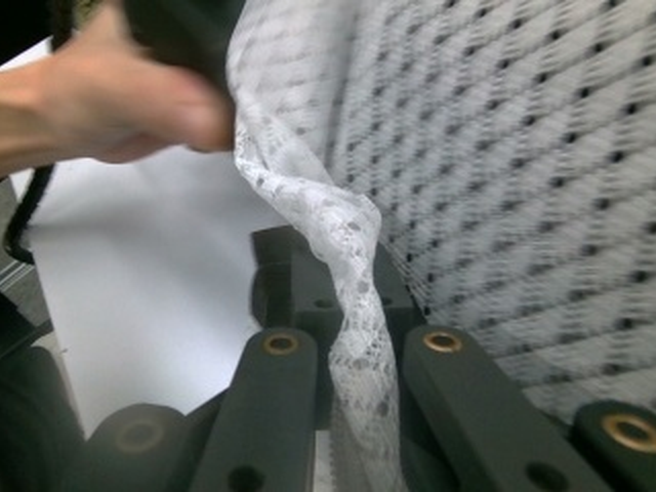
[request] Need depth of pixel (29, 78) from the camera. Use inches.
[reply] 7.2 inches
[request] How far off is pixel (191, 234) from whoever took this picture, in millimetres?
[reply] 243 millimetres
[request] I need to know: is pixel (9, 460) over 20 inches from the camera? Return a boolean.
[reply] False
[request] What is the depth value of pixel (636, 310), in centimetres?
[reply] 8.3 centimetres
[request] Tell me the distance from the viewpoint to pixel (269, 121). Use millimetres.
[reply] 120 millimetres
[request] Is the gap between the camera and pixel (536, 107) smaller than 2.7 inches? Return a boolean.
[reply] False
